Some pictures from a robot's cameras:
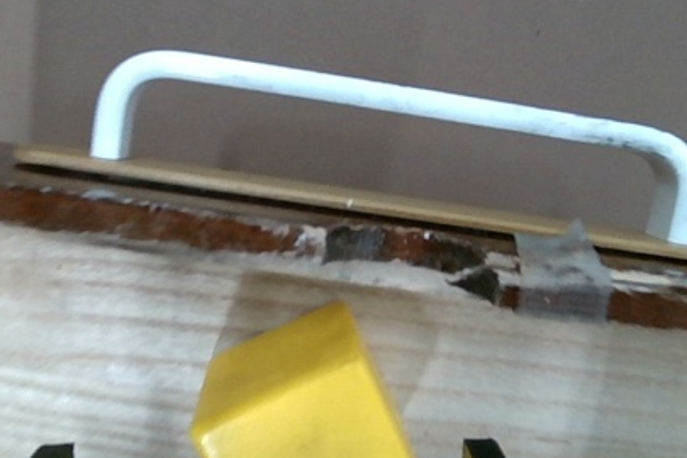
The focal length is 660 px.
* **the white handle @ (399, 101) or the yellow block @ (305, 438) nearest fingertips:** yellow block
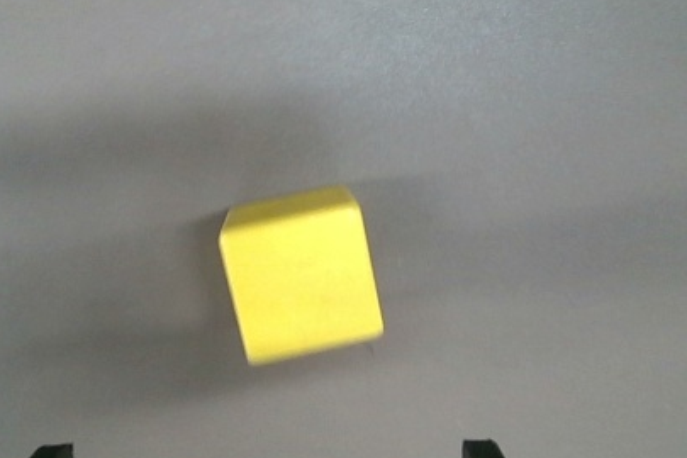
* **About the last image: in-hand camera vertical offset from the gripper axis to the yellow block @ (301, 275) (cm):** 3 up
